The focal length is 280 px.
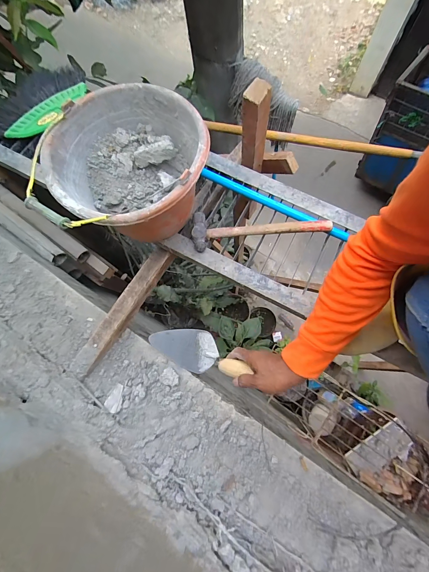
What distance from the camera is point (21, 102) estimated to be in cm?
70.0

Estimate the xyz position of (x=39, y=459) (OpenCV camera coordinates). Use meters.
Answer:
(-0.235, 0.233, 0.418)

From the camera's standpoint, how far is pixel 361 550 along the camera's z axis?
530 mm

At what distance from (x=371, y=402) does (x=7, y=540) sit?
1.86m

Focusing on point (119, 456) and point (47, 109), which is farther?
point (47, 109)

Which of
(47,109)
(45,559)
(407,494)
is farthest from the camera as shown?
(407,494)

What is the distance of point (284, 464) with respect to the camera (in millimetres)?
597

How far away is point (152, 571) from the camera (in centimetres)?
36.9

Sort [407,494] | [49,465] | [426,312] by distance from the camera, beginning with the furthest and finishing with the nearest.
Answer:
[407,494]
[49,465]
[426,312]

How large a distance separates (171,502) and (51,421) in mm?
245

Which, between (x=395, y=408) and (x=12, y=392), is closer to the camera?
(x=12, y=392)

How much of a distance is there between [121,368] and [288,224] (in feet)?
1.59

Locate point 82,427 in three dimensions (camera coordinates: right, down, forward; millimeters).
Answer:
(-232, 248, 539)

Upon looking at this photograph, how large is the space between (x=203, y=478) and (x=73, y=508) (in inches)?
9.45

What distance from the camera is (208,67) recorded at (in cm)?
121.5

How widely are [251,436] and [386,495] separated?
886mm

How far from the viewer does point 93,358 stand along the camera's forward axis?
62.6 cm

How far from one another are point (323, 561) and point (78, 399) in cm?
52.8

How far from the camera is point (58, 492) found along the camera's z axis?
1.272 feet

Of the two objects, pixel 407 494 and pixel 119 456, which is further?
pixel 407 494

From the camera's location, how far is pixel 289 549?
51.8 cm

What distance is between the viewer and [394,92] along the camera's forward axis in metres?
1.90

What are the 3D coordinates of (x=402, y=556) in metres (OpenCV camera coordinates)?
(0.357, 0.500, 0.538)
